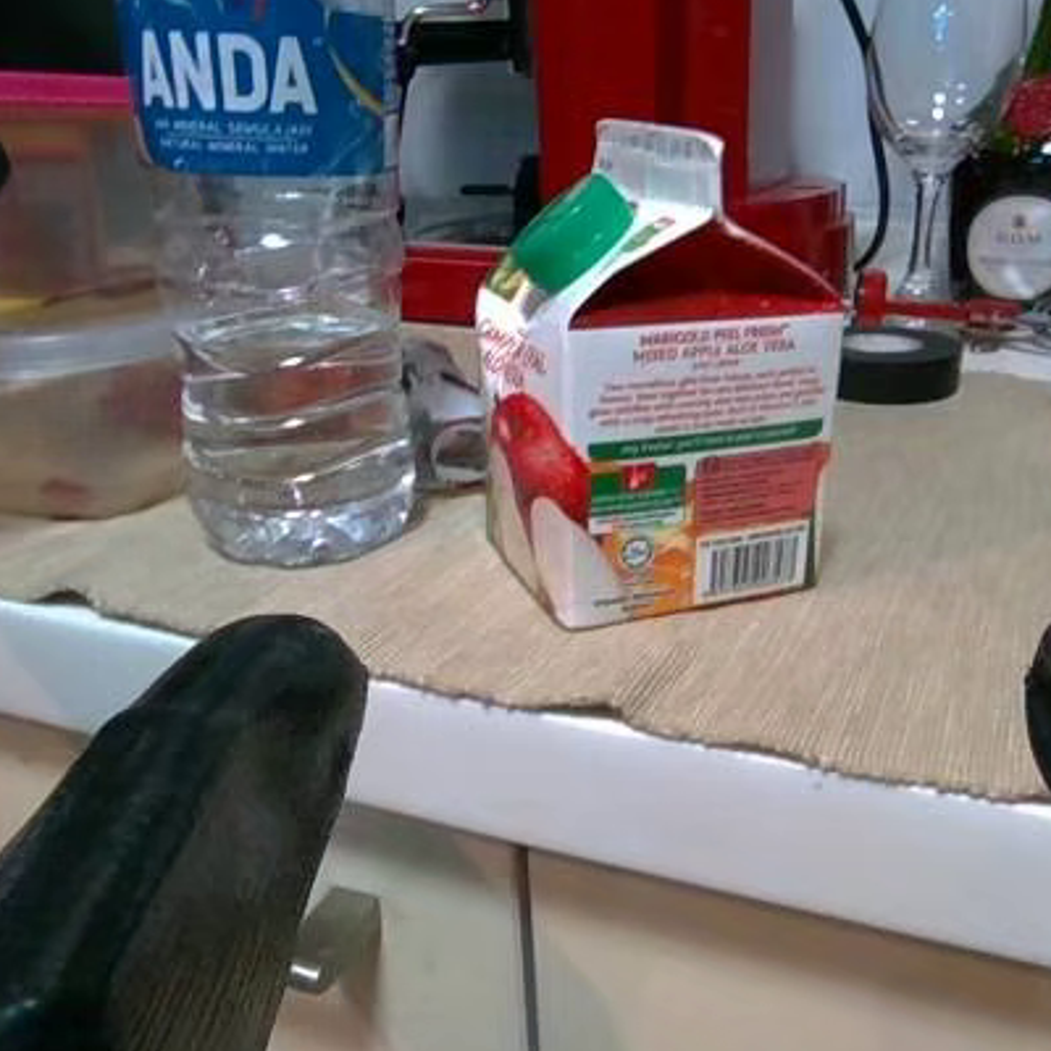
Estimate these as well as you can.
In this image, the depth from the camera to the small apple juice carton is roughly 22.7 cm.
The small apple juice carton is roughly 8.4 cm across.
